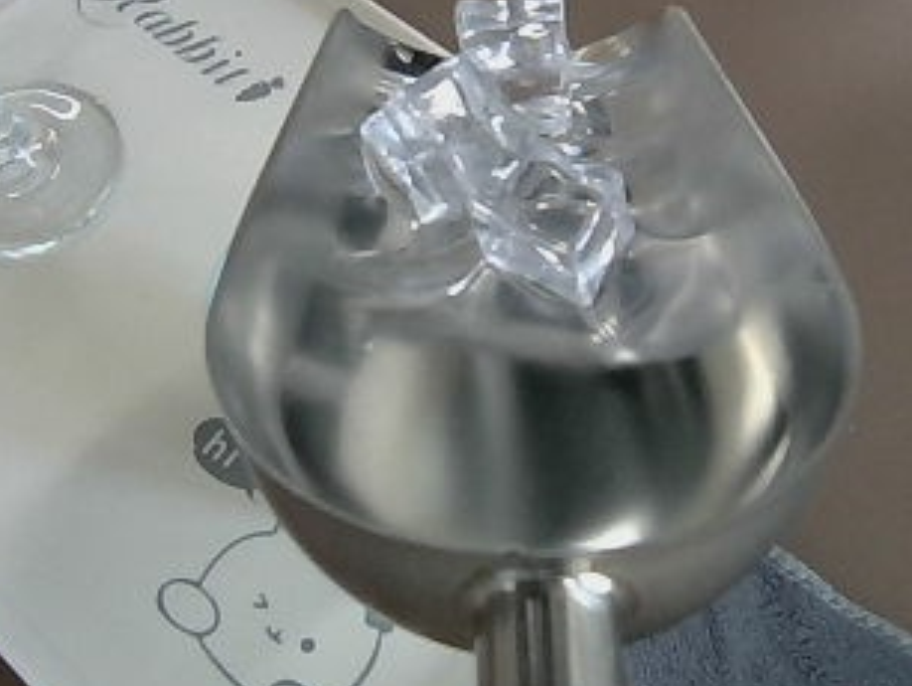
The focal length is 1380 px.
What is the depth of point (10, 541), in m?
0.378
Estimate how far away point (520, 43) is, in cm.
21.6
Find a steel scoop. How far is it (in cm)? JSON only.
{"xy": [540, 478], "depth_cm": 15.8}
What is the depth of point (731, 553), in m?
0.158
